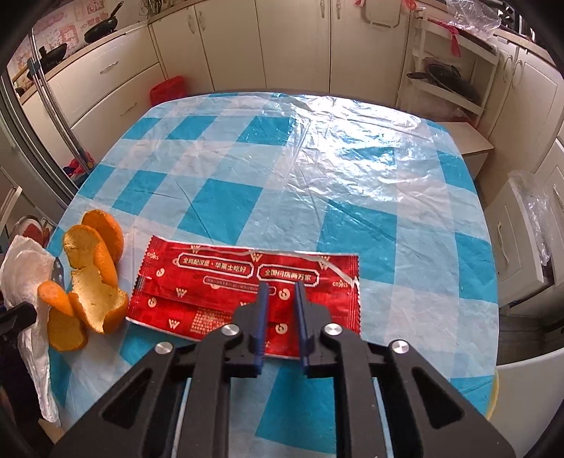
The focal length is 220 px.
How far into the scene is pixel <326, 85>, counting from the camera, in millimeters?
956 millimeters.
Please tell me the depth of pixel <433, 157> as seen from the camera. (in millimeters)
182 millimeters.
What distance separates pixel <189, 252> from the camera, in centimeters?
14.5 centimeters.
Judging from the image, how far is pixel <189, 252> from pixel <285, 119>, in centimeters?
18.2 centimeters.
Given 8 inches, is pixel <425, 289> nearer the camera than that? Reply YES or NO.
YES.
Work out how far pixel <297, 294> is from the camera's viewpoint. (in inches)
4.3 inches.
